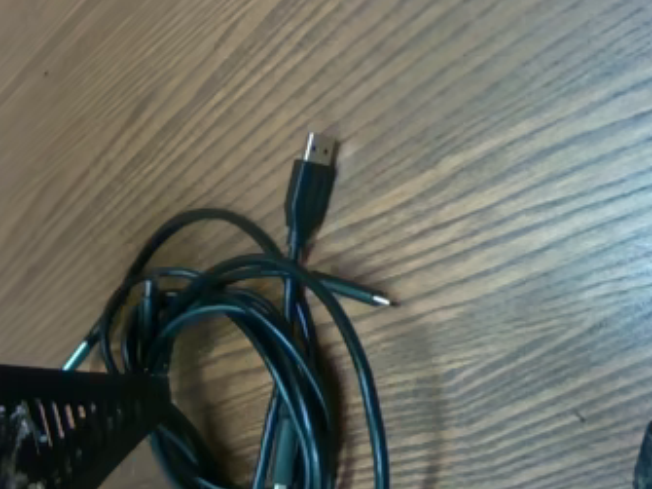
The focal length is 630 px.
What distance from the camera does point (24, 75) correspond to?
1.415 ft

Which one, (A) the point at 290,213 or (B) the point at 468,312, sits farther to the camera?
(A) the point at 290,213

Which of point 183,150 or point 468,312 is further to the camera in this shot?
point 183,150

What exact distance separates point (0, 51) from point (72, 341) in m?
0.230

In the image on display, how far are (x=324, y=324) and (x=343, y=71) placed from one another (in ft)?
0.354

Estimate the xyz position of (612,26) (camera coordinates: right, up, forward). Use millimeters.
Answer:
(95, 72, 204)

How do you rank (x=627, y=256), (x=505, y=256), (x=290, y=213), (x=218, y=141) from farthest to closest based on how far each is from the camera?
(x=218, y=141)
(x=290, y=213)
(x=505, y=256)
(x=627, y=256)

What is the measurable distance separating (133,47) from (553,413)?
29.2cm

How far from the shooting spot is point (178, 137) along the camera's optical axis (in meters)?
0.329

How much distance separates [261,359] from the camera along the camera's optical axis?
0.285 meters

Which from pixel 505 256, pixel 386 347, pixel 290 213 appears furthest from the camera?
pixel 290 213

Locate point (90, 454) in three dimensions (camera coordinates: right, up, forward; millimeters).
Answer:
(-85, -76, 232)

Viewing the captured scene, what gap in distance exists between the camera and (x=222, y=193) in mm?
307

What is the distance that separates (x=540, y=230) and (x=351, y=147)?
3.43 inches

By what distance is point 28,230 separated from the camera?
412mm

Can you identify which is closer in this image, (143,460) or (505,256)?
(505,256)

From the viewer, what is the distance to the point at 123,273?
34.8 centimetres

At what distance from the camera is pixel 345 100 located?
0.875 feet

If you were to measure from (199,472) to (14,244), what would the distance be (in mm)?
227

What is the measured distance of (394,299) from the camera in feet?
0.811

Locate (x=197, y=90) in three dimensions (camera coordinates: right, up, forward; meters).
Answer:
(-0.066, 0.079, 0.323)

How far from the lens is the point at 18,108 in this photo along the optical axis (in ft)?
1.416

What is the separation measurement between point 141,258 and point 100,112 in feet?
0.329
